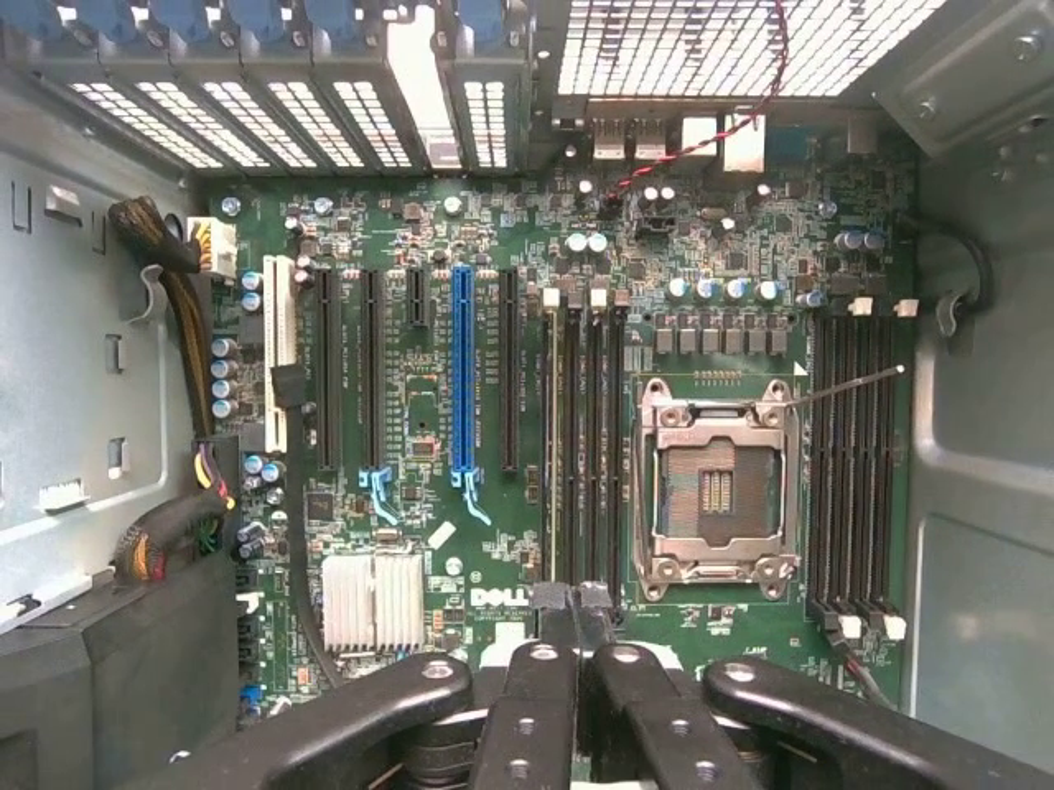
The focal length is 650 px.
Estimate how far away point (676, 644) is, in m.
0.30
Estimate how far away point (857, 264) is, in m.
0.30
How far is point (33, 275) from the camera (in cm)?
19.6
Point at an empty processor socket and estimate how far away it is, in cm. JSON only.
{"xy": [720, 487], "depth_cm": 29.8}
